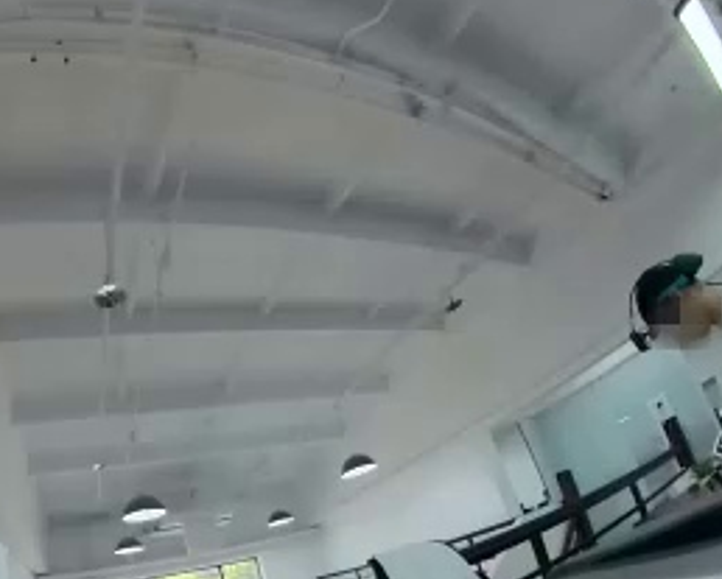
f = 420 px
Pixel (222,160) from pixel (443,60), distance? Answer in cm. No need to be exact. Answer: About 150 cm.
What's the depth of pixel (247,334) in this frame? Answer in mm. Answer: About 4310 mm.
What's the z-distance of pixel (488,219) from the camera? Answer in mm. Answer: About 4561 mm.
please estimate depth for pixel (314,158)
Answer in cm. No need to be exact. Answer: About 313 cm.
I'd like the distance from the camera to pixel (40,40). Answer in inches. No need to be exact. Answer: About 60 in.
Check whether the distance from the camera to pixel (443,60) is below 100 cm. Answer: No.
